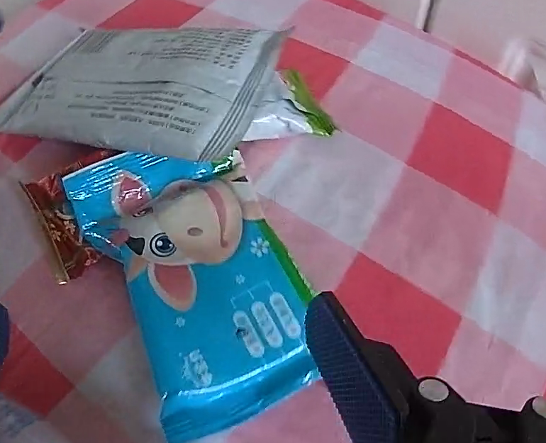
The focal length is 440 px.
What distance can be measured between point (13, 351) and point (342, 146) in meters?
0.178

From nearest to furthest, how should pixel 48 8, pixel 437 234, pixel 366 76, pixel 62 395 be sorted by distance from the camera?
pixel 62 395, pixel 437 234, pixel 366 76, pixel 48 8

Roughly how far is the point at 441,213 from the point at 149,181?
0.134 meters

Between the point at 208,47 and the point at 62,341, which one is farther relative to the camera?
the point at 208,47

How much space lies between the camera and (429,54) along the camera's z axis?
262mm

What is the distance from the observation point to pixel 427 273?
180 mm

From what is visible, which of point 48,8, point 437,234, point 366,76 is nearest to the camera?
point 437,234

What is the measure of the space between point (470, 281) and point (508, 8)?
181 mm

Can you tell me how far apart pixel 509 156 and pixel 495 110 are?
0.037 m

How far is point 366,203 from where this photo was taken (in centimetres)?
19.7

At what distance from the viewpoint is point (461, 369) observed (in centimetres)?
15.9

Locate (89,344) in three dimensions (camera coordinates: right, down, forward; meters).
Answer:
(-0.069, 0.049, 0.153)

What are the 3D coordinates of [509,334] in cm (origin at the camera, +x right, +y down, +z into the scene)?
(10.7, 5.0, 16.7)

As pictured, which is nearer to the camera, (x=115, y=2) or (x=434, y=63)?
(x=434, y=63)

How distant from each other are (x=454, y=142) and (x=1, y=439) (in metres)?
0.240

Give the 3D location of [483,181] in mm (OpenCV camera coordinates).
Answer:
(113, -18, 209)

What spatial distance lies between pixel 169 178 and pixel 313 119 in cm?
7.3

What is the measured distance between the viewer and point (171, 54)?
193 millimetres

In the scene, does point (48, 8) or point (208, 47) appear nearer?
point (208, 47)

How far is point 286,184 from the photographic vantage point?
0.655ft

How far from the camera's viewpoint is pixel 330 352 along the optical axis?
0.356ft

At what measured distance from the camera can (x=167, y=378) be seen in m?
0.136

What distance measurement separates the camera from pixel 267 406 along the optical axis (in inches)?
5.44
